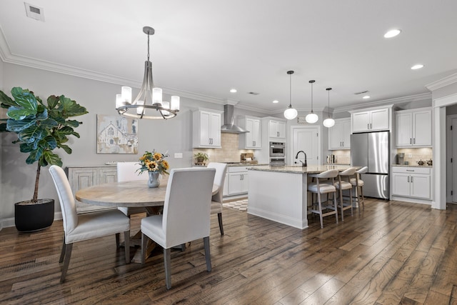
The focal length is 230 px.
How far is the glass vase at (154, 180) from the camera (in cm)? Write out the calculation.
Opposite edges: (153, 171), (153, 187)
Physical size ~ 18.9 cm
Apparent size = 187 - 171 = 16 px
Distance = focal length * physical size / apparent size = 230 * 18.9 / 16 = 271.7 cm
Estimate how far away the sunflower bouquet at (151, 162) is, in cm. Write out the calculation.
Opposite edges: (138, 163), (168, 163)
Physical size ~ 33.7 cm
Apparent size = 168 - 138 = 30 px
Distance = focal length * physical size / apparent size = 230 * 33.7 / 30 = 258.4 cm
